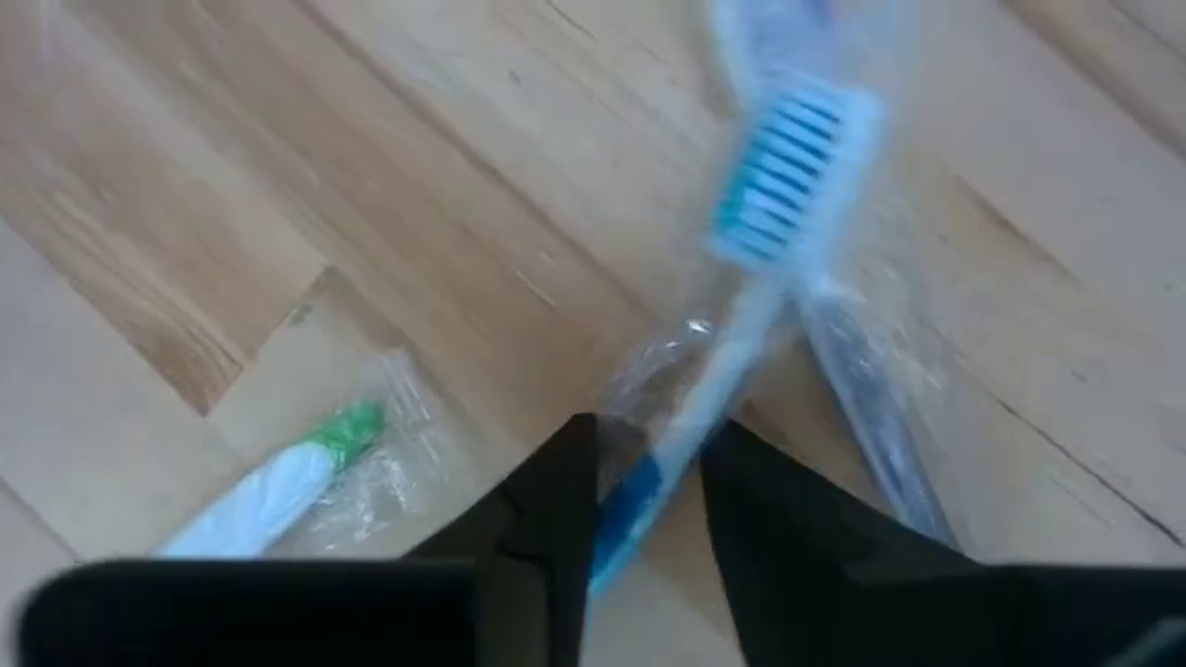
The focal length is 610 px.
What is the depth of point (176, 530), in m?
0.125
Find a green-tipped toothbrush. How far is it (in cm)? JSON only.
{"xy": [299, 480], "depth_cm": 11.7}
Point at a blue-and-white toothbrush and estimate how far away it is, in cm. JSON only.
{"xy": [751, 306], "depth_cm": 10.4}
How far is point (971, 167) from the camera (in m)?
0.098
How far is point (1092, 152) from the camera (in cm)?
9.6
